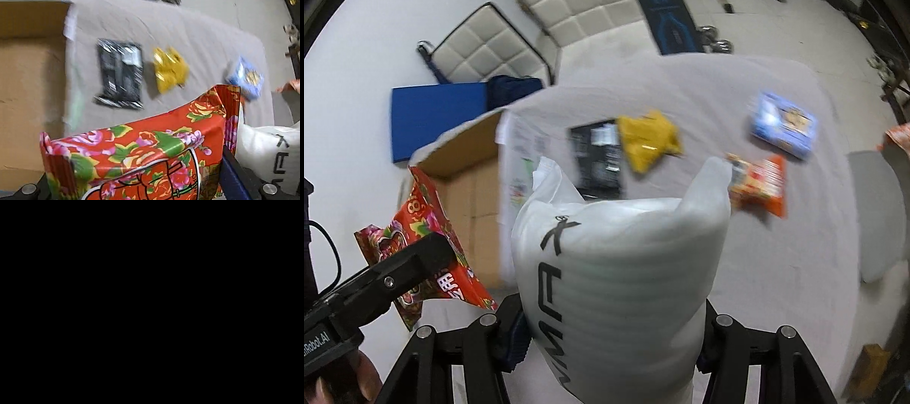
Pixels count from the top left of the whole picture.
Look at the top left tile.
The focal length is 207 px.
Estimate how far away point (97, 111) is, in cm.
34.7
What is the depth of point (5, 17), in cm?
25.3
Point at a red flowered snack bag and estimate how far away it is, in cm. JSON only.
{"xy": [144, 173], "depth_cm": 8.0}
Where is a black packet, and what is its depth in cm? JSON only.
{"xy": [119, 74], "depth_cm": 36.7}
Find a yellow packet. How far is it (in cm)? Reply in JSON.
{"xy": [168, 69], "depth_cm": 36.3}
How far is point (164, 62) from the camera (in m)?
0.36
